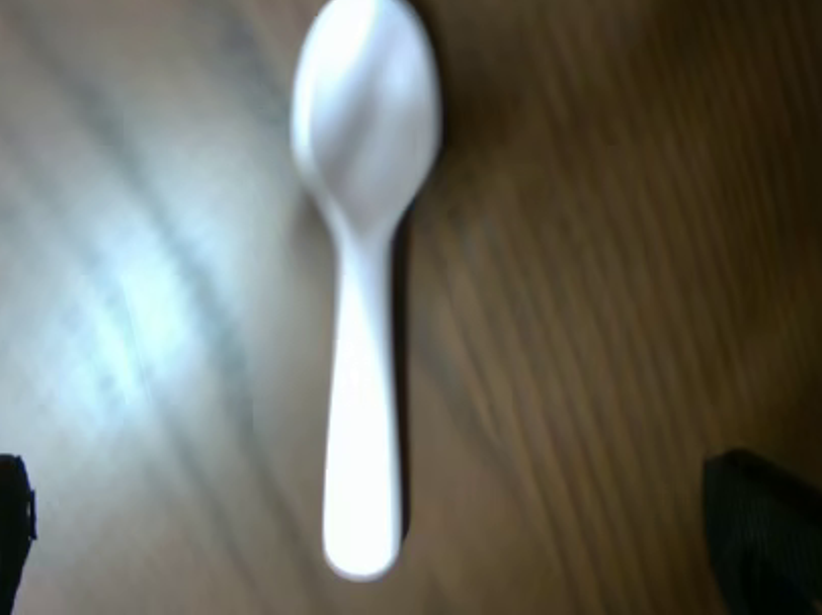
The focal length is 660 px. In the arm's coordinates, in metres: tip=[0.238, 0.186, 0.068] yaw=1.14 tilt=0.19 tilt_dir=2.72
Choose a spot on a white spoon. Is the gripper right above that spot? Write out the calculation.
White spoon: at (367, 92)
Where the gripper would land: (384, 304)
Offset right in the image ≈ -0.005 m
Offset up in the image ≈ 0.053 m
Image right, in the arm's axes = (cos(yaw), sin(yaw)) = (cos(1.14), sin(1.14)) = (0.418, 0.909)
Image up, in the arm's axes = (-sin(yaw), cos(yaw)) = (-0.909, 0.418)
Move = offset right × image right + offset up × image up = -0.005 × (0.418, 0.909) + 0.053 × (-0.909, 0.418) = (-0.050, 0.018) m
Goal = tip + move = (0.238, 0.186) + (-0.050, 0.018) = (0.188, 0.204) m
Length of the move = √((-0.050)² + 0.018²) = 0.053 m
Lined up (within 0.02 m)? 0.053 ≥ 0.02, so no
